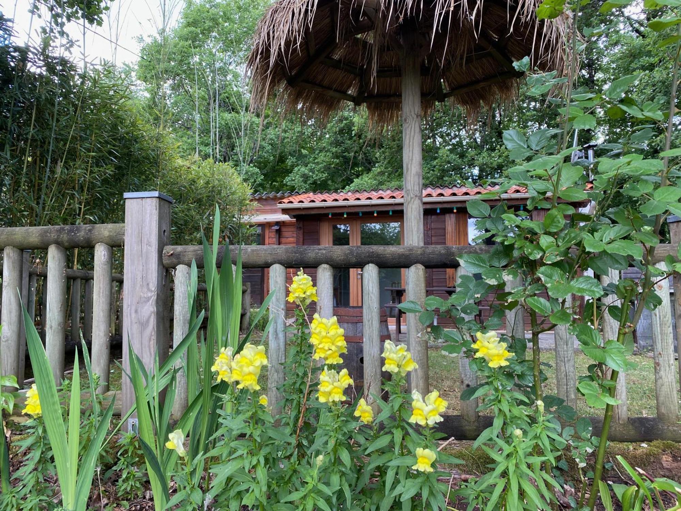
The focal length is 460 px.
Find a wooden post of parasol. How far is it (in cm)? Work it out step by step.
Location: (414, 197)
Edge pixels: (409, 23), (423, 393)
Apparent span = √((423 - 409)² + (393 - 23)²) = 370 px
Actual span ≈ 216.7 cm
Distance = focal length · actual span / apparent span = 460 · 216.7 / 370 = 269.4 cm
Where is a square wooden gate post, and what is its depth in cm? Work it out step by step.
Location: (143, 283)
Edge pixels: (127, 426), (149, 191)
Apparent span = √((149 - 127)² + (426 - 191)²) = 236 px
Actual span ≈ 99.4 cm
Distance = focal length · actual span / apparent span = 460 · 99.4 / 236 = 193.7 cm
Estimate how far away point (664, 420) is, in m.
1.848
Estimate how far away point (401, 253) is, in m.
1.910
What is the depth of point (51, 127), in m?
2.827
